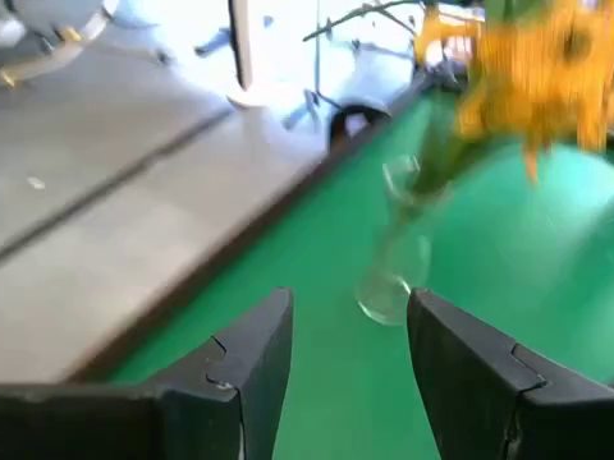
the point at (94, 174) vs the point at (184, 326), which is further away the point at (94, 174)
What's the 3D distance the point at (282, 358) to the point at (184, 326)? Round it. 32 cm
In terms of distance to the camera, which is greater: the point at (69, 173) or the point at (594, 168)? the point at (69, 173)
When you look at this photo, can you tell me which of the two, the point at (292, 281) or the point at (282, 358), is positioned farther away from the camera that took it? the point at (292, 281)
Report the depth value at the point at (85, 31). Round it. 315 cm
